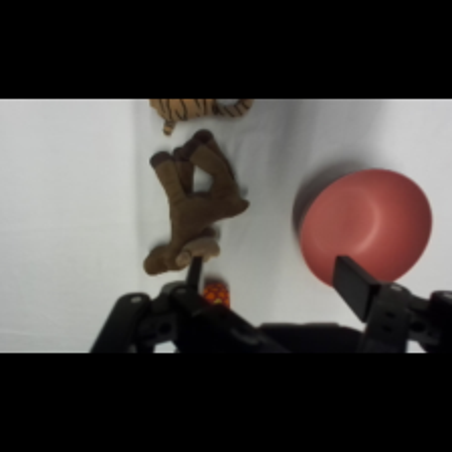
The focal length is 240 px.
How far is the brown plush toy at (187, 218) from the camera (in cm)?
33.8
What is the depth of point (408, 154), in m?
0.36
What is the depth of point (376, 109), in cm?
34.0
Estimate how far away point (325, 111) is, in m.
0.34
